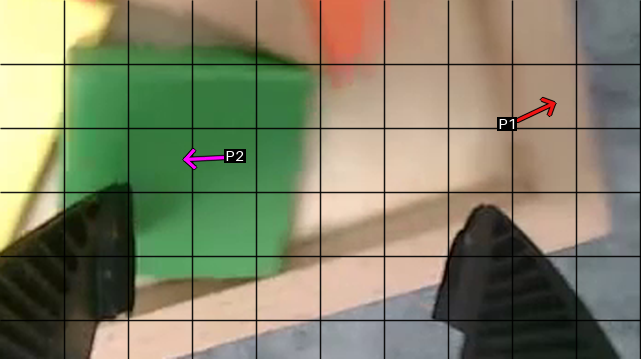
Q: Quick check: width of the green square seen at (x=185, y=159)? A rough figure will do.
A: 4 centimetres
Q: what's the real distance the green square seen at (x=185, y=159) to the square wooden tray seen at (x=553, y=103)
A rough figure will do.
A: 6 centimetres
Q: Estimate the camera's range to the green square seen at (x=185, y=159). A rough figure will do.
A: 12 centimetres
